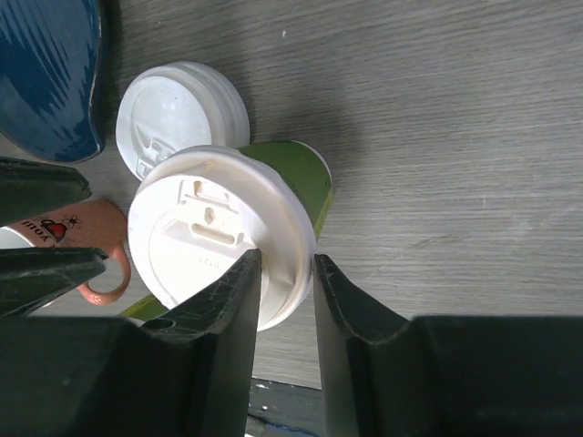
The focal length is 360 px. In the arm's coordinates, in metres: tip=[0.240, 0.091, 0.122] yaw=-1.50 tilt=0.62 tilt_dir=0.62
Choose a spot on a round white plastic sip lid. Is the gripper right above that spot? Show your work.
Round white plastic sip lid: at (211, 204)
Where the gripper would land: (286, 261)
Error right in the image ≈ -0.027 m
Error up in the image ≈ 0.026 m
Image right, in the arm's axes = (cos(yaw), sin(yaw)) = (cos(-1.50), sin(-1.50)) = (0.071, -0.997)
Image up, in the arm's axes = (-sin(yaw), cos(yaw)) = (0.997, 0.071)
Move = error right × image right + error up × image up = -0.027 × (0.071, -0.997) + 0.026 × (0.997, 0.071) = (0.024, 0.029) m
Target = tip + move = (0.240, 0.091) + (0.024, 0.029) = (0.264, 0.120) m
Length of the move = √(0.024² + 0.029²) = 0.038 m
Lined up (within 0.02 m)? 0.038 ≥ 0.02, so no
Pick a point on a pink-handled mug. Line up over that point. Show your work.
Pink-handled mug: at (92, 223)
Where the gripper would land: (286, 261)
Error right in the image ≈ -0.197 m
Error up in the image ≈ -0.037 m, after correcting for the viewing angle (in raw pixels, the point is above the landing spot)
Image right, in the arm's axes = (cos(yaw), sin(yaw)) = (cos(-1.50), sin(-1.50)) = (0.071, -0.997)
Image up, in the arm's axes = (-sin(yaw), cos(yaw)) = (0.997, 0.071)
Move = error right × image right + error up × image up = -0.197 × (0.071, -0.997) + (-0.037) × (0.997, 0.071) = (-0.051, 0.194) m
Target = tip + move = (0.240, 0.091) + (-0.051, 0.194) = (0.189, 0.285) m
Length of the move = √((-0.051)² + 0.194²) = 0.201 m
Already lined up (within 0.02 m)? 0.201 ≥ 0.02, so no
